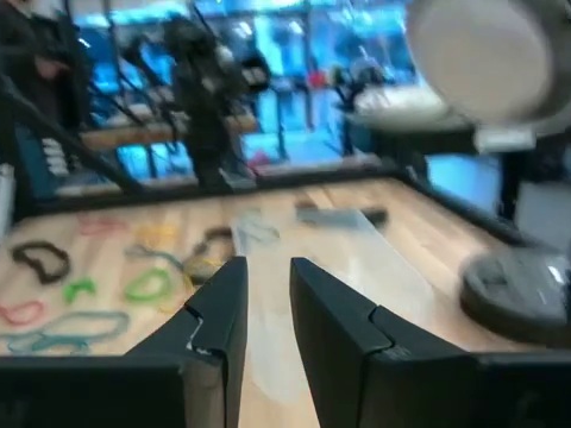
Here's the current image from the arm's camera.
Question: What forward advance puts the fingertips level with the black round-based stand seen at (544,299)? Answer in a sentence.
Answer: In the pointing direction, the distance still to close between the jaws and the black round-based stand seen at (544,299) is 186 mm.

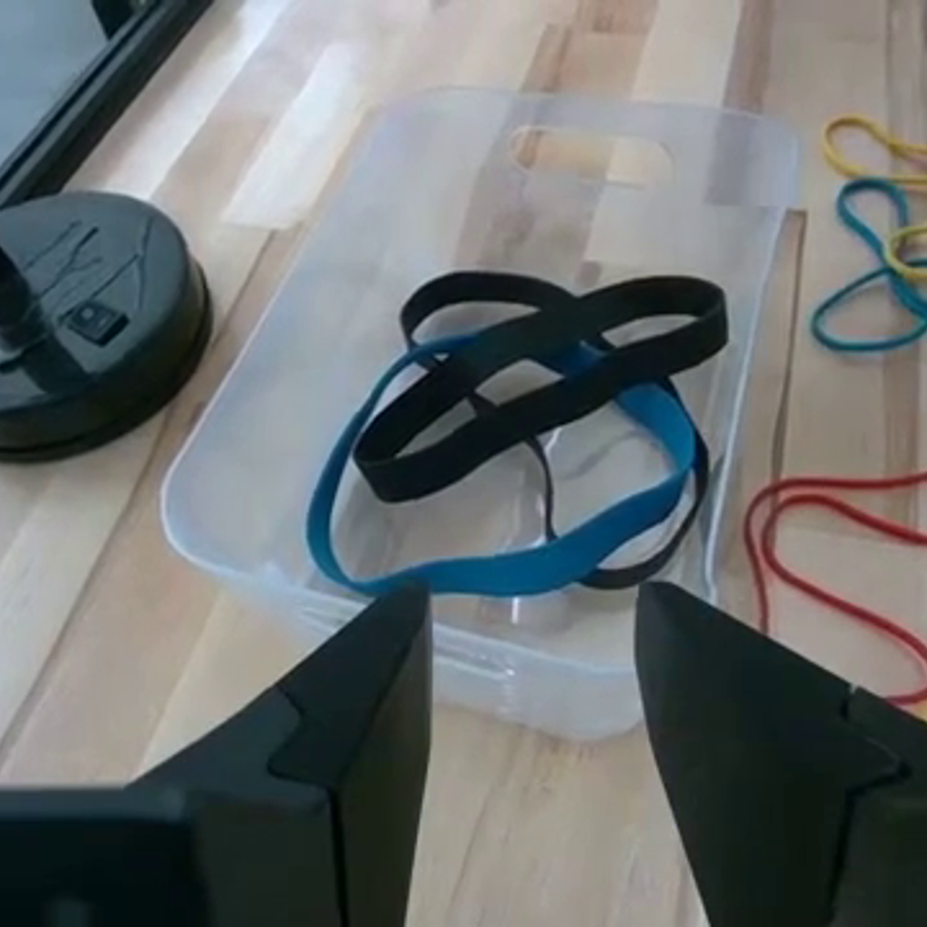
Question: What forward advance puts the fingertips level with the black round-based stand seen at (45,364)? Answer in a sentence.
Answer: In the pointing direction, the distance still to close between the jaws and the black round-based stand seen at (45,364) is 211 mm.

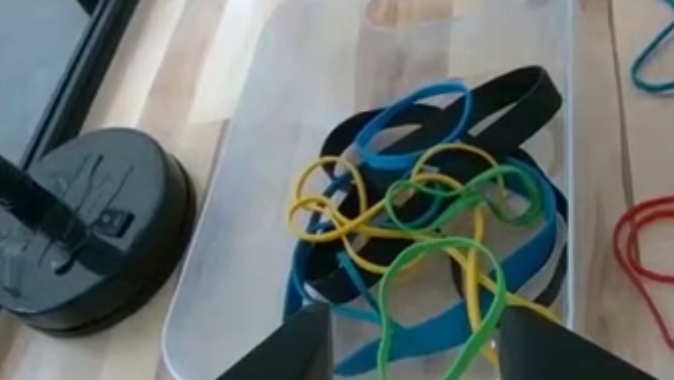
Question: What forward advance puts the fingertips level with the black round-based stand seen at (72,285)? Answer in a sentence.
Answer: In the pointing direction, the distance still to close between the jaws and the black round-based stand seen at (72,285) is 205 mm.

